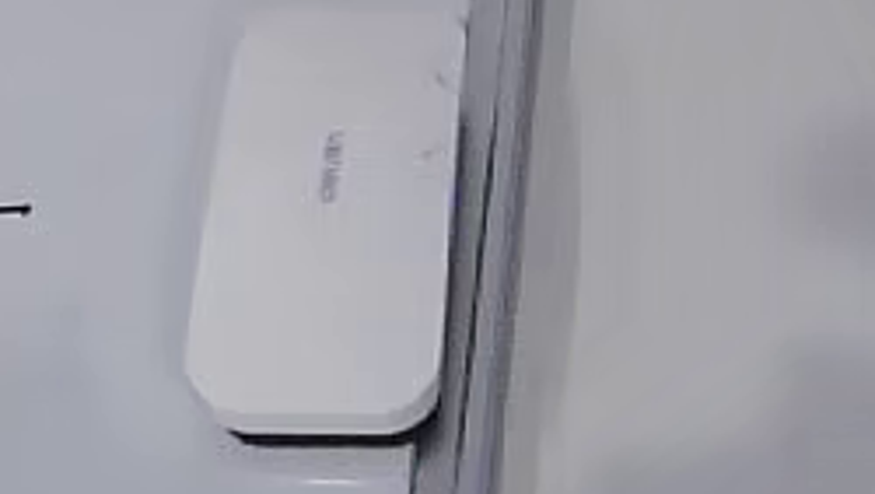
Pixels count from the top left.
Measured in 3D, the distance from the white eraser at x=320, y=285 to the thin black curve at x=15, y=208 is 106 millimetres.
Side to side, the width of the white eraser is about 61 millimetres.
